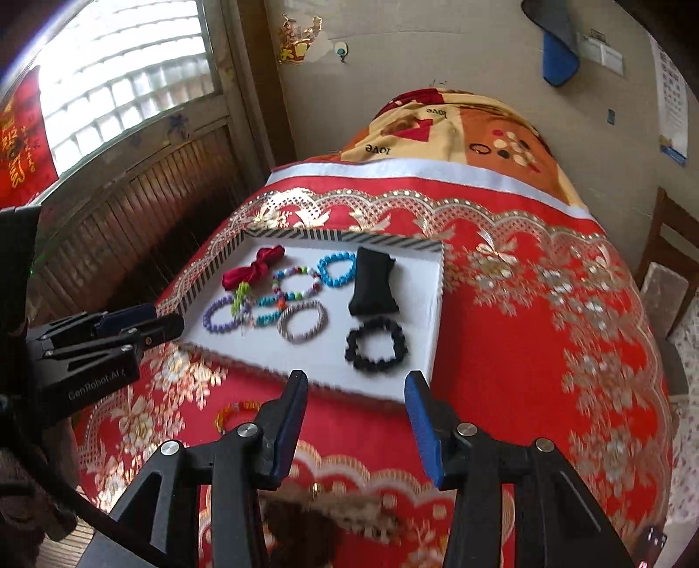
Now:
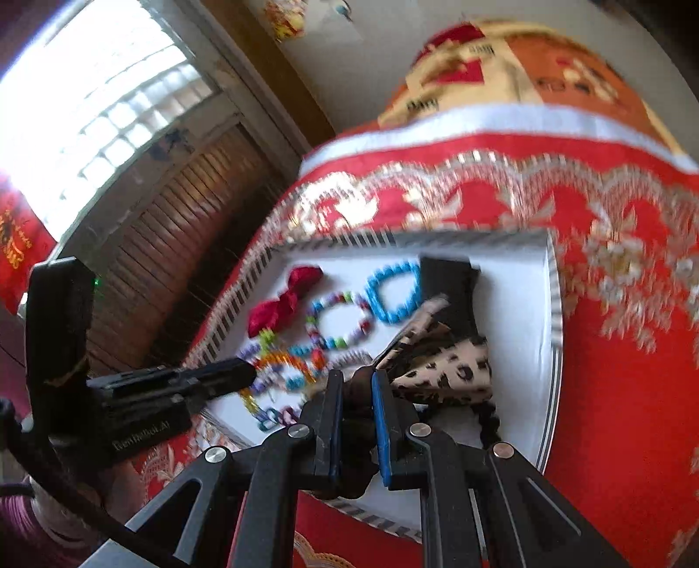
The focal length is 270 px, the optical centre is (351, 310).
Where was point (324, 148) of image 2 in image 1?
[293, 167]
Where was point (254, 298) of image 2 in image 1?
[226, 265]
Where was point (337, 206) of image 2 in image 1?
[297, 212]
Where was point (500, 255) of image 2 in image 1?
[411, 254]
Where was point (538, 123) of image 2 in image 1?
[457, 177]
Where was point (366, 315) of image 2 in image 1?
[317, 280]
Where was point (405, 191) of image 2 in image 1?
[351, 209]
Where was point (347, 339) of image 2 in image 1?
[304, 294]
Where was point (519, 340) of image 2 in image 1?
[417, 300]
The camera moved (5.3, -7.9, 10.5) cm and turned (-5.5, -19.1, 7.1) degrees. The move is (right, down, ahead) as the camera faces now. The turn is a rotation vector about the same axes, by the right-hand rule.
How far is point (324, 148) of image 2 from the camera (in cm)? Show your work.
In image 1: (293, 167)
Lens distortion: too large to triangulate
Estimated depth ≈ 41.5 cm
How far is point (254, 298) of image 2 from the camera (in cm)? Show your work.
In image 1: (226, 265)
Lens distortion: too large to triangulate
Estimated depth ≈ 32.8 cm
